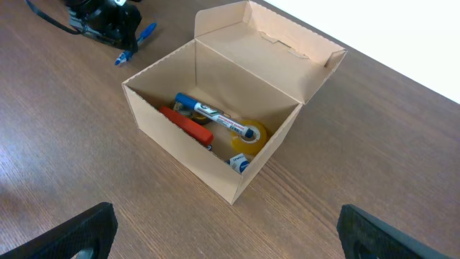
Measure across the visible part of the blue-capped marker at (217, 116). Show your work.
Physical size ≈ 13.9 cm
Edge pixels: (176, 95), (253, 134)
Size in the image = √((253 - 176)² + (134 - 95)²) = 86 px
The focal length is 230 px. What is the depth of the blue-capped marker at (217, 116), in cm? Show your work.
Depth = focal length · physical size / size in the image = 230 · 13.9 / 86 = 37.2 cm
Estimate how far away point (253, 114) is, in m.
0.374
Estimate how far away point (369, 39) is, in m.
0.529
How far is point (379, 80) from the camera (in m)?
0.497
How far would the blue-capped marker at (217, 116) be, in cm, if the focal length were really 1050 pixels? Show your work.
Depth = focal length · physical size / size in the image = 1050 · 13.9 / 86 = 169.7 cm
